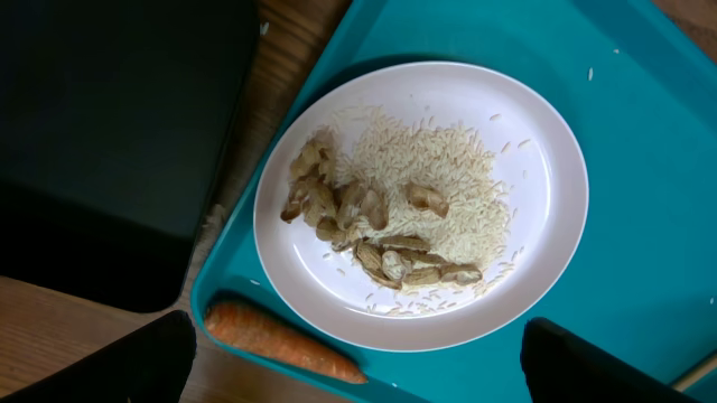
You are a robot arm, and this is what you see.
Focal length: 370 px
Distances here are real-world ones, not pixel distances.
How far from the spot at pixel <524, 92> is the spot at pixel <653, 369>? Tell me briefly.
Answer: I'd say 276 millimeters.
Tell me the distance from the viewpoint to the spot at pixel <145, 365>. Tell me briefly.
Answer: About 74 millimeters.
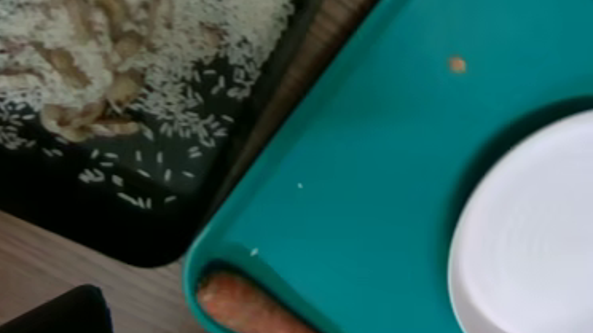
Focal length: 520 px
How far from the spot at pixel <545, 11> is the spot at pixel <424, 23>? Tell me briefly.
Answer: I'd say 66 millimeters.
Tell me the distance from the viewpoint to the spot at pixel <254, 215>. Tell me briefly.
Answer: About 309 millimeters.
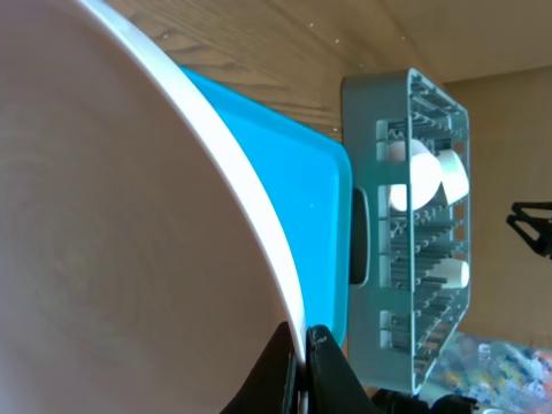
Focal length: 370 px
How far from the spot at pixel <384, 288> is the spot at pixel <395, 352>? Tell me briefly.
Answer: I'd say 98 millimeters.
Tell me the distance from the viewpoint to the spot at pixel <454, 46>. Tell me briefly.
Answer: About 854 millimeters.
